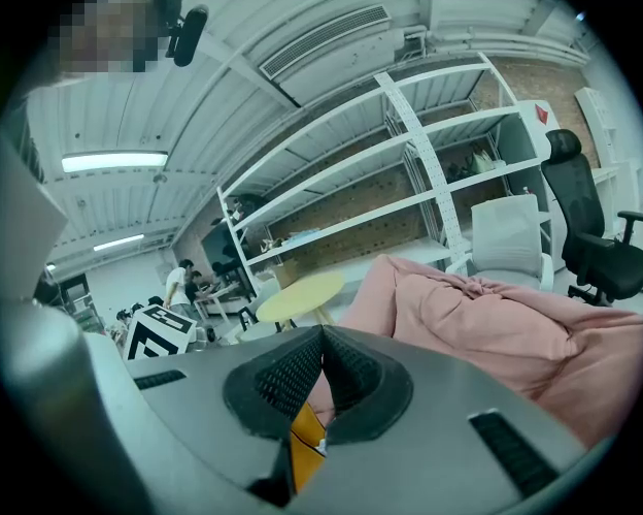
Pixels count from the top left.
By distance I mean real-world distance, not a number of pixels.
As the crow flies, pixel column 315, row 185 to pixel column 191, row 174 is 2.5 m.
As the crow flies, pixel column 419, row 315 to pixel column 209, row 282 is 4.3 m.
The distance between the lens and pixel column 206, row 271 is 3.3 m.
